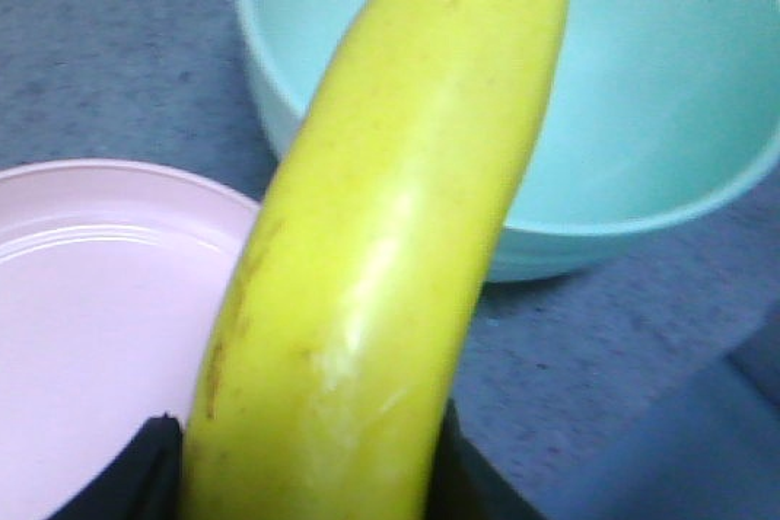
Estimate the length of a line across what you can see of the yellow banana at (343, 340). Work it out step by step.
True span ≈ 3.7 cm
Endpoints: (222, 310), (454, 369)
Span in pixels = √((454 − 222)² + (369 − 310)²) = 239 px
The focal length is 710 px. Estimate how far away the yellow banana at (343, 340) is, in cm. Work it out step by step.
Distance from the camera = focal length × true span ÷ span in pixels = 710 × 3.7 ÷ 239 = 11.0 cm
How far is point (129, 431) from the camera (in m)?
0.255
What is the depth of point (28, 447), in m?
0.249
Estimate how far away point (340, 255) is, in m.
0.105
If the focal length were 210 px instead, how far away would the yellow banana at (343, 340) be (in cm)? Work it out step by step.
Distance from the camera = focal length × true span ÷ span in pixels = 210 × 3.7 ÷ 239 = 3.3 cm
